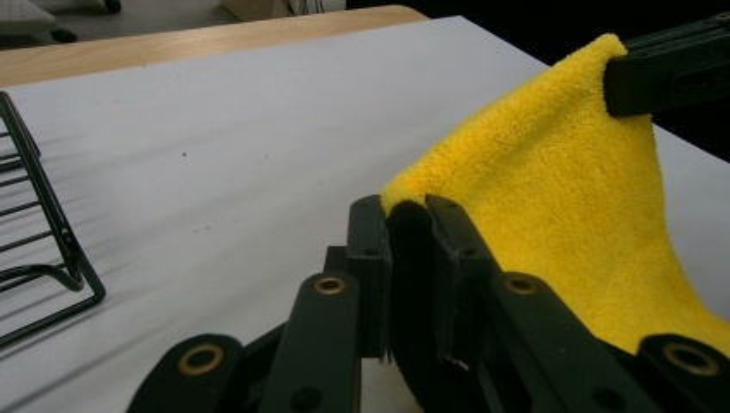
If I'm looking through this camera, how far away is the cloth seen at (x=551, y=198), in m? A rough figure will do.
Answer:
About 0.14 m
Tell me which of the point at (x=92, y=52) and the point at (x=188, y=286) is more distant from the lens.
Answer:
The point at (x=92, y=52)
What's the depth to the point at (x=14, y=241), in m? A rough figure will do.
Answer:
About 0.18 m
